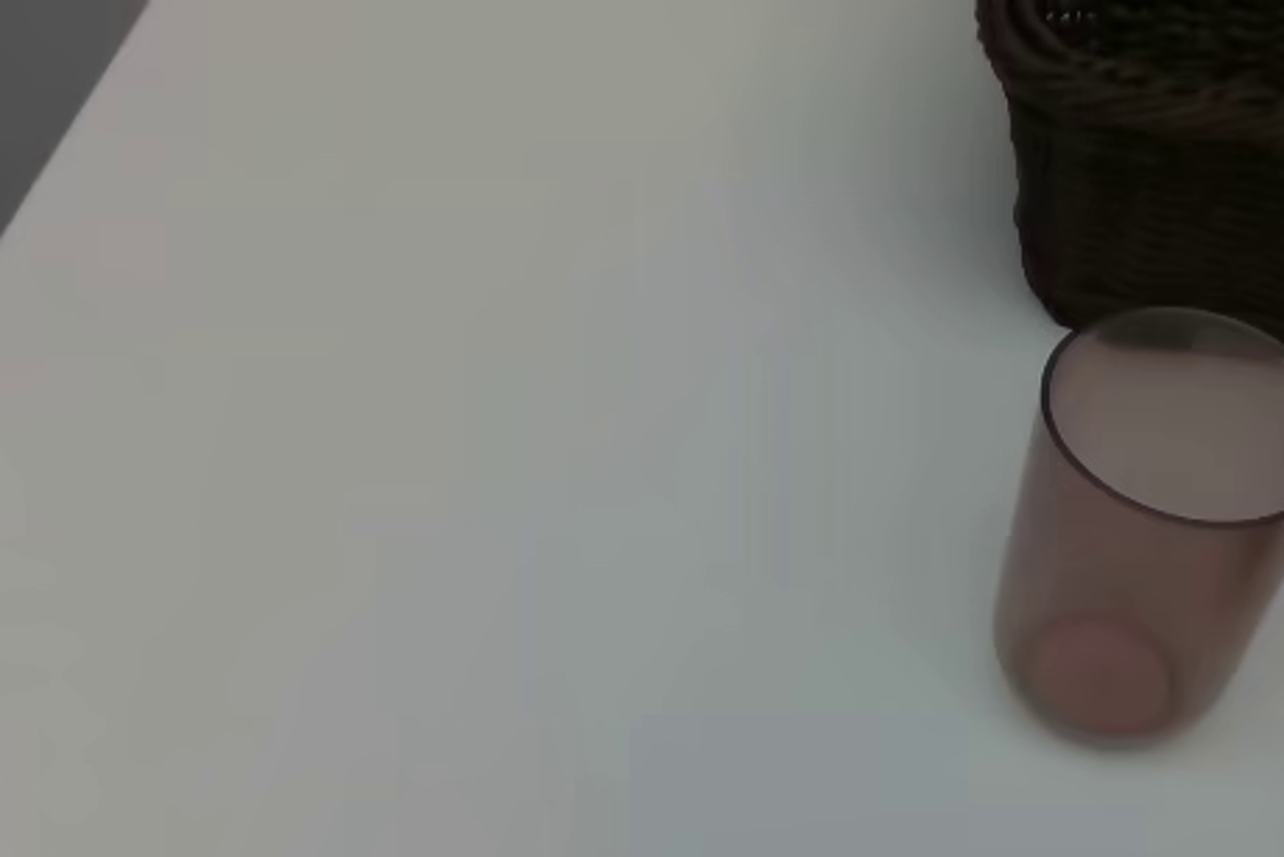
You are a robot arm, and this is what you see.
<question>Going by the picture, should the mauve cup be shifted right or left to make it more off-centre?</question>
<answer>Right.</answer>
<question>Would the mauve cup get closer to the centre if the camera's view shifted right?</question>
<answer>Yes.</answer>
